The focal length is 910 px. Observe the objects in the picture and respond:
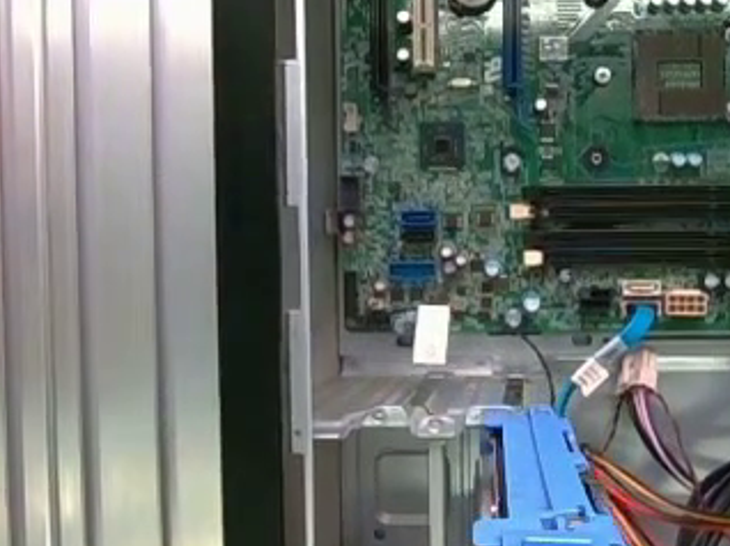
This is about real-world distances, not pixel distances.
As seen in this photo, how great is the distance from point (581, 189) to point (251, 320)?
19.0 centimetres

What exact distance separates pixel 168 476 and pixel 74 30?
0.228 metres

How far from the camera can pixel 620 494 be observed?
36.1 cm

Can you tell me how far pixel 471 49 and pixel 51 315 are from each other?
24.9 centimetres

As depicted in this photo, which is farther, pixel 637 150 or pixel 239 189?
pixel 637 150

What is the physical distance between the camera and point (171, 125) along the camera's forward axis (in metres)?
0.467

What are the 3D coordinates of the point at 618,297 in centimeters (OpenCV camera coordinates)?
(11.6, 1.1, 40.5)

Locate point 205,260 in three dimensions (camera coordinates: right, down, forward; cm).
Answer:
(-7.8, -0.6, 46.5)

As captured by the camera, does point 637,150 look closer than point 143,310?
Yes

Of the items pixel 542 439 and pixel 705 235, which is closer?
pixel 542 439

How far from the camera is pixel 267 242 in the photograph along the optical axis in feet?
0.909

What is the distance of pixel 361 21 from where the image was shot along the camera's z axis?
16.75 inches

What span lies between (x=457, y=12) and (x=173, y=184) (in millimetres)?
165

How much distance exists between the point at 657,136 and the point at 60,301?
30.5 cm

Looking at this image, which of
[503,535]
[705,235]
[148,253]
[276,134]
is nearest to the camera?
[503,535]

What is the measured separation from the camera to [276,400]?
27.7cm

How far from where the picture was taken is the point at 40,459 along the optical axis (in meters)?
0.482

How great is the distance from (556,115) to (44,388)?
0.949 feet

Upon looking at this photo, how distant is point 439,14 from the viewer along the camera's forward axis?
0.419 metres

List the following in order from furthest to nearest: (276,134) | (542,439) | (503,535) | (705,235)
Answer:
(705,235)
(276,134)
(542,439)
(503,535)

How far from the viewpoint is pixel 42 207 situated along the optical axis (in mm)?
479

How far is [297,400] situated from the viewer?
0.282 m

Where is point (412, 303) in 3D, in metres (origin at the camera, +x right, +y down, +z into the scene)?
(0.023, 0.015, 0.424)
